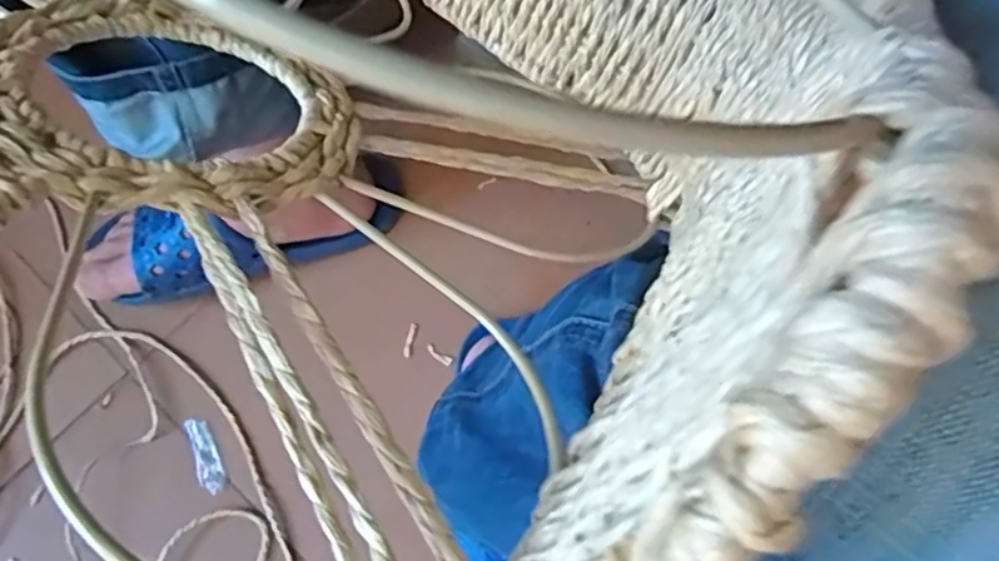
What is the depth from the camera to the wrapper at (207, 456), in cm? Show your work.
Edges: (192, 418), (216, 494)
Actual size across the view ≈ 6.6 cm
Size in pixels = √((216 - 192)² + (494 - 418)²) = 80 px
Focal length ≈ 750 px
Depth = focal length · actual size / size in pixels = 750 · 6.6 / 80 = 61.9 cm
